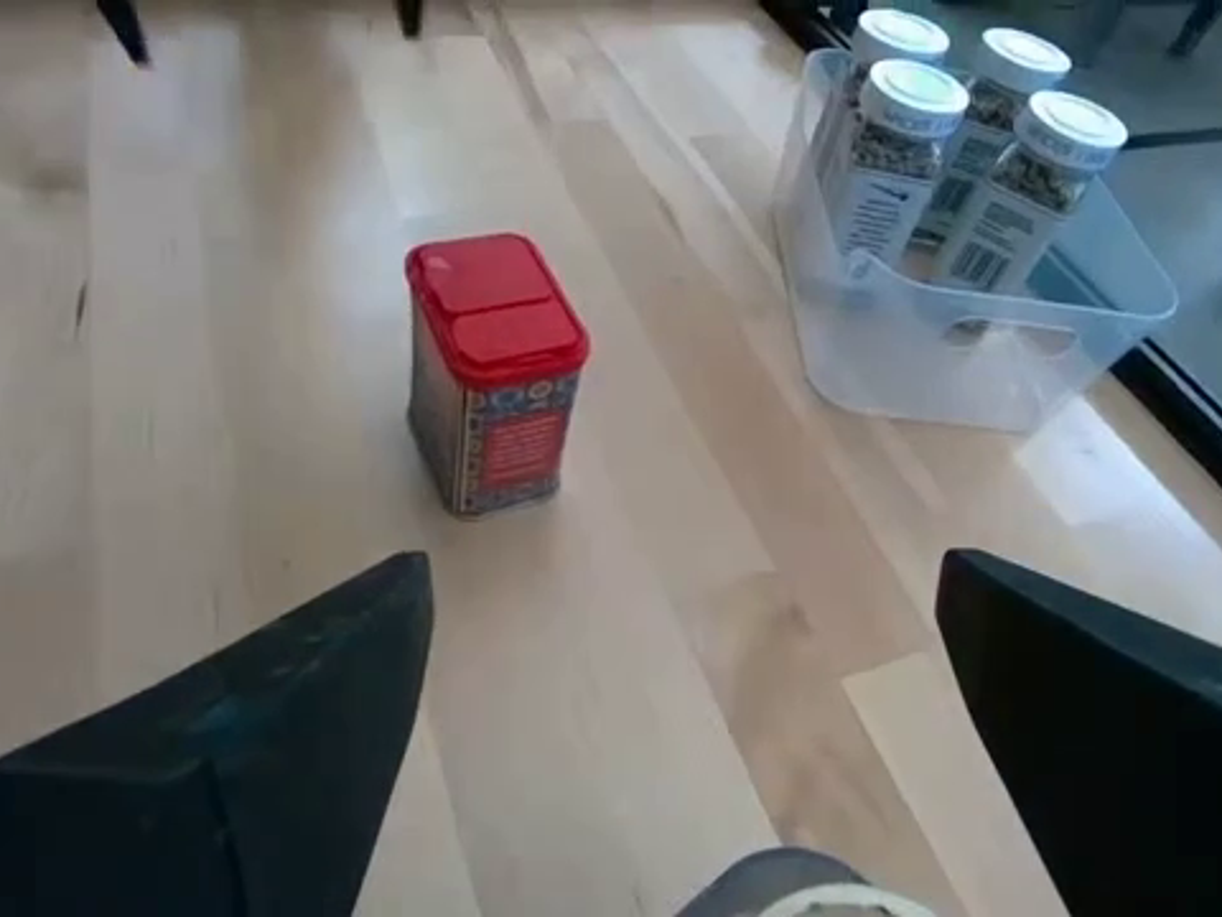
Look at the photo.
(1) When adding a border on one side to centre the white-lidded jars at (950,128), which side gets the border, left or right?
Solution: right
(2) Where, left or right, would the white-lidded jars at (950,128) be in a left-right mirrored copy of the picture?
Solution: left
